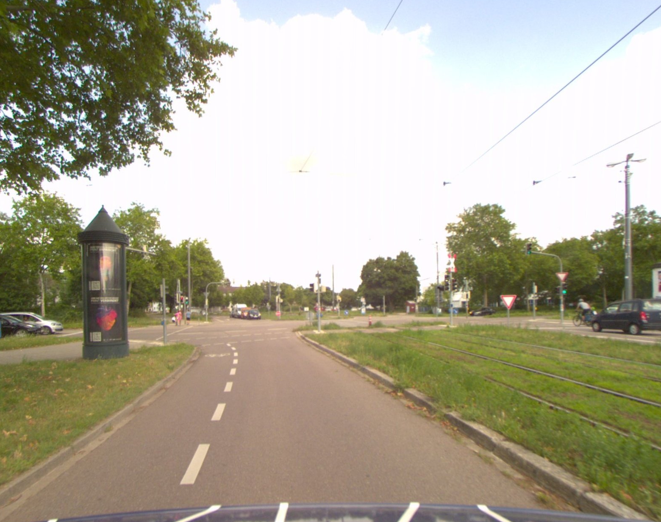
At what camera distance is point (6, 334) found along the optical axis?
67.9 ft

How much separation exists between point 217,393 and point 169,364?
4.12m

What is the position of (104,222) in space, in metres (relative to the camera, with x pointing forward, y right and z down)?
(12.92, -7.98, -1.37)

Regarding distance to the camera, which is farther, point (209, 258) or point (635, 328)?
point (209, 258)

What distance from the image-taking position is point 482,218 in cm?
6878

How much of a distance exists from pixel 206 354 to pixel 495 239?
6119cm

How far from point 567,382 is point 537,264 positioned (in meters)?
71.6

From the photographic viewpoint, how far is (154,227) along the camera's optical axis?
147 ft

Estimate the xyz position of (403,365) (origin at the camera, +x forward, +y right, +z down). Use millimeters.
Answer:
(8691, 1578, 2355)

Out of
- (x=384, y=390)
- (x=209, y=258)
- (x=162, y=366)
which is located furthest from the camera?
(x=209, y=258)

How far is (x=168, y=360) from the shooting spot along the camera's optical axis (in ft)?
37.3

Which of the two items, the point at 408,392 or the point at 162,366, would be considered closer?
the point at 408,392

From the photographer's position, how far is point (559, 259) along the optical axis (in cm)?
7281

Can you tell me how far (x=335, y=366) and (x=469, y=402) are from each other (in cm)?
496

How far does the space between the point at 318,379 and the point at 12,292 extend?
45.8 meters

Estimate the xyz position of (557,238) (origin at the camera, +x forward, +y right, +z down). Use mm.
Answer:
(81146, 42637, -3716)

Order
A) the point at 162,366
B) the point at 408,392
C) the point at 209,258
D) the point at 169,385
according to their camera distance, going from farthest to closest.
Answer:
the point at 209,258
the point at 162,366
the point at 169,385
the point at 408,392

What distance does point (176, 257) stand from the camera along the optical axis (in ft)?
191

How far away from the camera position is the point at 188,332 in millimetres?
25630

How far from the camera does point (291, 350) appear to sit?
14232 millimetres

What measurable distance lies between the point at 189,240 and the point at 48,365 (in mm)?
50083

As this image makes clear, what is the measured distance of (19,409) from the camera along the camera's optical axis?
5385 mm

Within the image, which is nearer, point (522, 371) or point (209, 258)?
point (522, 371)
